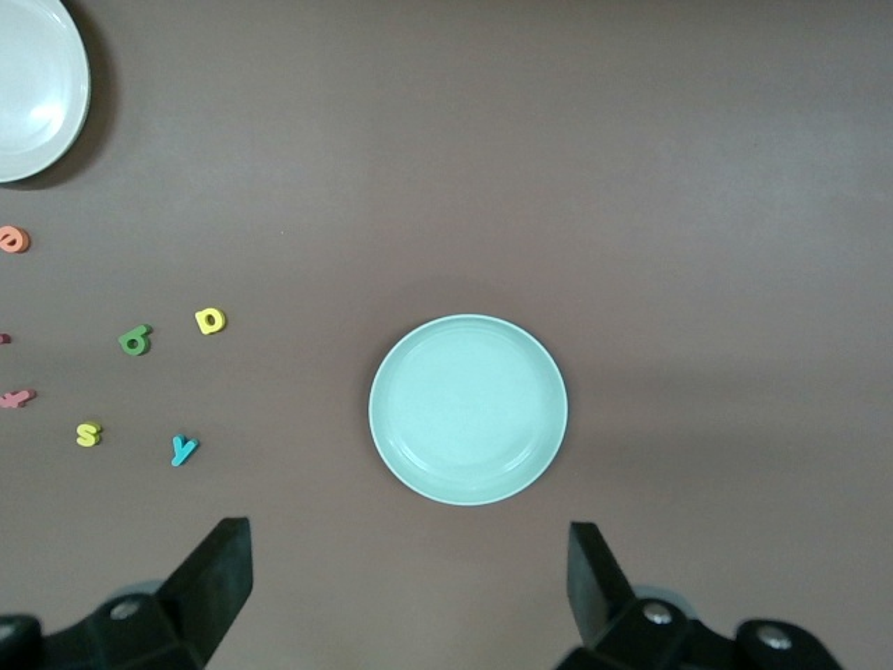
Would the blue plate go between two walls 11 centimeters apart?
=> No.
